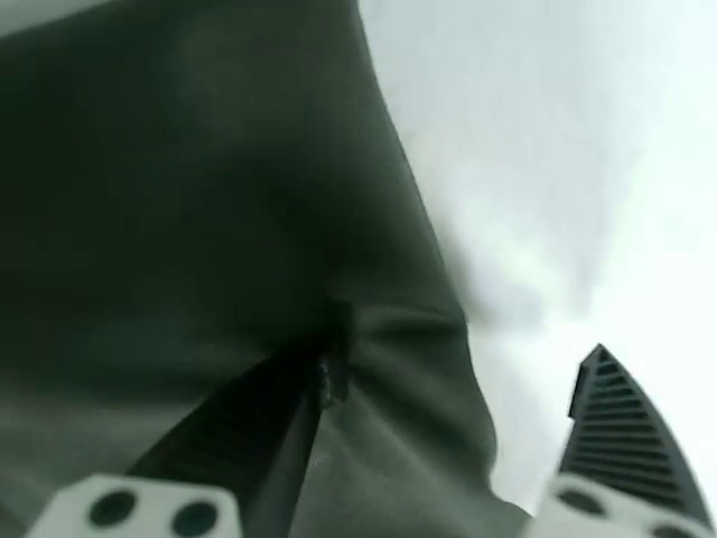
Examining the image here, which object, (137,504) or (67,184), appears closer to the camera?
(137,504)

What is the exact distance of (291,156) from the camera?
10.7cm

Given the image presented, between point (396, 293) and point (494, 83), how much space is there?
5.1 cm

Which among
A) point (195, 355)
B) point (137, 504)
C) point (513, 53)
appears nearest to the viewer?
point (137, 504)

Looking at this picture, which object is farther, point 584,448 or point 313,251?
point 313,251

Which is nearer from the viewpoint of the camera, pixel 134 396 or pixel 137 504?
pixel 137 504

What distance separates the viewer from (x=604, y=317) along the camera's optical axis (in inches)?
4.94

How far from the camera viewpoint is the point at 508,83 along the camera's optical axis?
0.104m

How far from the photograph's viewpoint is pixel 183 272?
11.6cm

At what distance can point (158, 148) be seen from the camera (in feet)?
0.341

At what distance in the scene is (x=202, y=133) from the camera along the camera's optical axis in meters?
0.104

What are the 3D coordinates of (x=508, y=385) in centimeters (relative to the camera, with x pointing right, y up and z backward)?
(3.7, -3.0, -13.3)

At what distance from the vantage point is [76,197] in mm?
106

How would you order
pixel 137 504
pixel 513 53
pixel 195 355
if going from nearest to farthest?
pixel 137 504
pixel 513 53
pixel 195 355

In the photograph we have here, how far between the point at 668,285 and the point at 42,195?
14.2 centimetres

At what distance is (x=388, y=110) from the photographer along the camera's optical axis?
4.13 inches

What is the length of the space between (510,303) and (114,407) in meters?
0.102

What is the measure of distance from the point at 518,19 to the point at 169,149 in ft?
0.245

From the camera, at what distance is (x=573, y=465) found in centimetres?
8.4

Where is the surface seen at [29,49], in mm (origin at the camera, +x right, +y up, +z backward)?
(-63, 41, -94)

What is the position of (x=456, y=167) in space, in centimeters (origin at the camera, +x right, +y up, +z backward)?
(1.9, 2.2, -11.1)
